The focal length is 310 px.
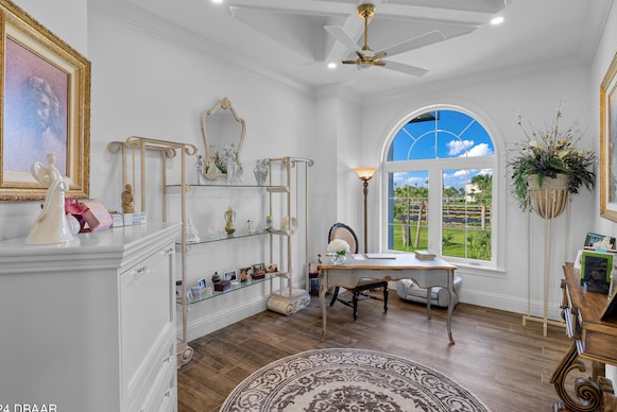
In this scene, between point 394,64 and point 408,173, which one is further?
point 408,173

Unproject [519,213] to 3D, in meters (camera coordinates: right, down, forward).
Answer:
(2.61, 0.10, 3.78)

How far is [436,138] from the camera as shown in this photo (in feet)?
14.8

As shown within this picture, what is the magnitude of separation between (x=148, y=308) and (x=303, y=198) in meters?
3.29

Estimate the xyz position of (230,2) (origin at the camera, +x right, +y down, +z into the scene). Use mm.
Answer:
(-626, -1647, 2471)

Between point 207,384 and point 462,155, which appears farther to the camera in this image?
point 462,155

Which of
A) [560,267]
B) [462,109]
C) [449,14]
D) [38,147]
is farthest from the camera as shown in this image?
[462,109]

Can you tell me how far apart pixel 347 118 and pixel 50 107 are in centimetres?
392

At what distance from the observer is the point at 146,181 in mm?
2737

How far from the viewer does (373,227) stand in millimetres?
5048

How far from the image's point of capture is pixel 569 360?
6.50 ft

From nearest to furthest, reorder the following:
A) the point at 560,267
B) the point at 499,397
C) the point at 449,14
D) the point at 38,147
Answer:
1. the point at 38,147
2. the point at 499,397
3. the point at 449,14
4. the point at 560,267

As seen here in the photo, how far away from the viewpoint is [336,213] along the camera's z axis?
453cm

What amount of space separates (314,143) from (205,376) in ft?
11.1

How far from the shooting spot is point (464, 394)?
7.33 feet

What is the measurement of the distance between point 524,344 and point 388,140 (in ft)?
10.5

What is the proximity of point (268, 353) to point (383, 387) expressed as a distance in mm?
1072

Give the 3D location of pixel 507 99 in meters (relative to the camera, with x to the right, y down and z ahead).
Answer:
(2.52, -1.35, 3.86)

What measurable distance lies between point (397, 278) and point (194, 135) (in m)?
2.48

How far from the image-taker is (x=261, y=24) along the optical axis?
2992mm

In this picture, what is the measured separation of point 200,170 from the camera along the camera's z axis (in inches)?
122

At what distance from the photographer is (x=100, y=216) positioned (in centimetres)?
143

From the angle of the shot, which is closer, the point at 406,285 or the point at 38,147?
the point at 38,147
